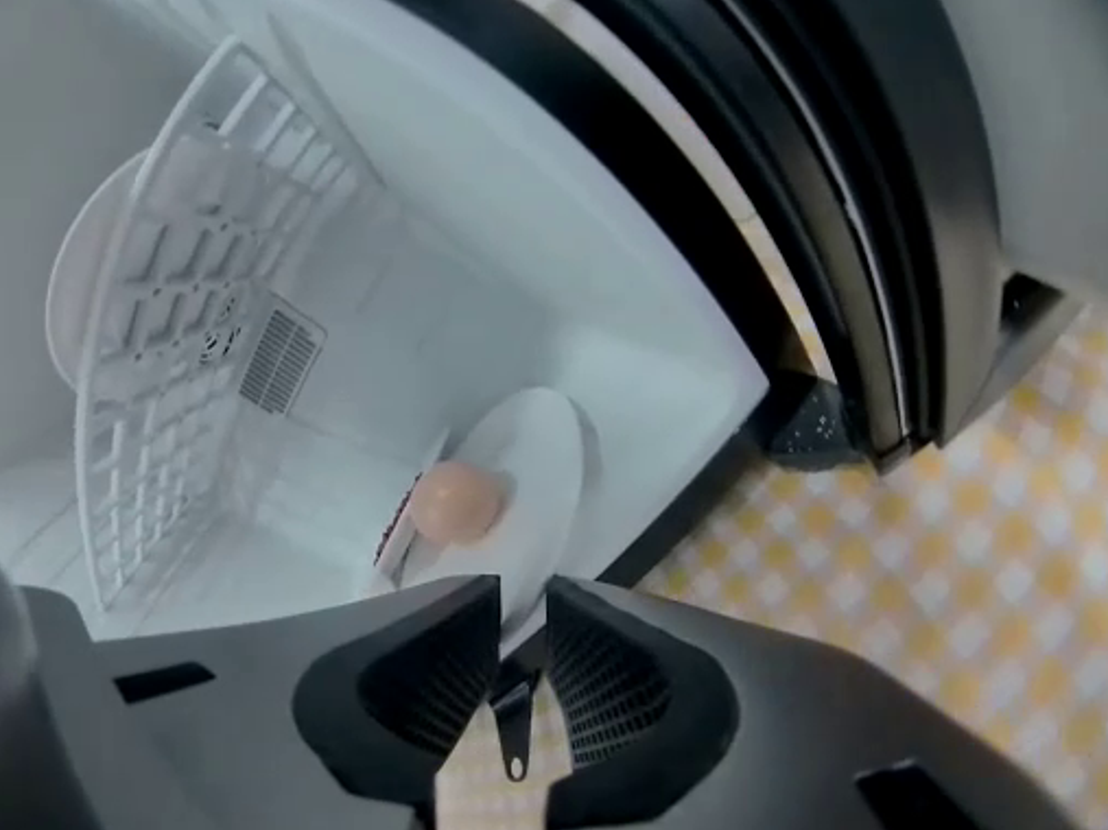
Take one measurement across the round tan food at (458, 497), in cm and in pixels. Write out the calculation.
Physical size ≈ 4.0 cm
Endpoints: (458, 461), (458, 544)
Apparent size = 544 - 461 = 83 px
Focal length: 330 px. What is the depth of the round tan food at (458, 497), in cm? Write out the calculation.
Depth = focal length * physical size / apparent size = 330 * 4.0 / 83 = 15.9 cm
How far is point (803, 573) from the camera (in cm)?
9.8
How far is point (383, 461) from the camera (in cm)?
28.8
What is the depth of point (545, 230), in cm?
11.3
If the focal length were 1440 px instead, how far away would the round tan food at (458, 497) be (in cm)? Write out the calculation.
Depth = focal length * physical size / apparent size = 1440 * 4.0 / 83 = 69.4 cm
